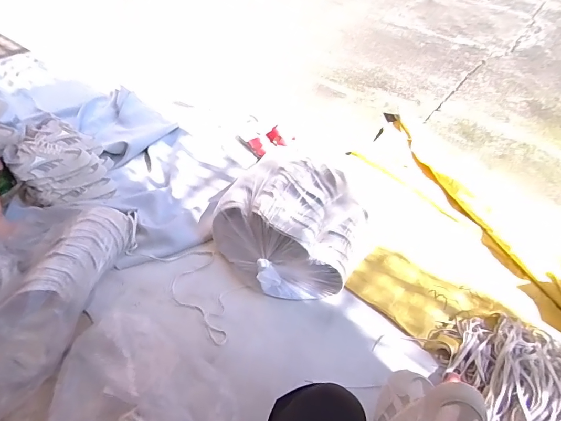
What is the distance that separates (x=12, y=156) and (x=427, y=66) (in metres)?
2.293

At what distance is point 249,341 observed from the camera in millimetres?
939

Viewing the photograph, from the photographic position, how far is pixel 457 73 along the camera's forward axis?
2360mm

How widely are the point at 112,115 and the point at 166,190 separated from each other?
1.953ft

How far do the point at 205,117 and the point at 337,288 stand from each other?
1043 mm

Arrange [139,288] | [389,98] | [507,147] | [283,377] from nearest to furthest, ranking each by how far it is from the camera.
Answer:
[283,377], [139,288], [507,147], [389,98]

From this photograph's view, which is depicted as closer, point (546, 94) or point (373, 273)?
point (373, 273)

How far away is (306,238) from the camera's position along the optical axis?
971mm

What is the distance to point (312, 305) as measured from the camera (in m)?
1.043

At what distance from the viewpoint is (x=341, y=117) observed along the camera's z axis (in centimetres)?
181.3

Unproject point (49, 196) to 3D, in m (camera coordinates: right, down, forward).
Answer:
(-0.745, -0.046, 1.194)

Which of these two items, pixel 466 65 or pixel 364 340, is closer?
pixel 364 340

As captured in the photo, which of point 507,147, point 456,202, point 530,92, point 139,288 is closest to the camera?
point 139,288

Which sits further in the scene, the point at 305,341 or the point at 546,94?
the point at 546,94

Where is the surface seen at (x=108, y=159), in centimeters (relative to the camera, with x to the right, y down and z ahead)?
(-65.6, -19.6, 141.7)

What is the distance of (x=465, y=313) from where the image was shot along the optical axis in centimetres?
104.5

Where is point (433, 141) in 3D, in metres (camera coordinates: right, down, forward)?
(0.748, -0.337, 1.812)

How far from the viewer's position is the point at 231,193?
111.4 cm

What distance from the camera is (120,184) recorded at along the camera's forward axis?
128.3cm

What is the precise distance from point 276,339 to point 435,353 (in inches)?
16.56

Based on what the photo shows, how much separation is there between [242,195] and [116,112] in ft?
2.941

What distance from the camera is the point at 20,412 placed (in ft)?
2.712
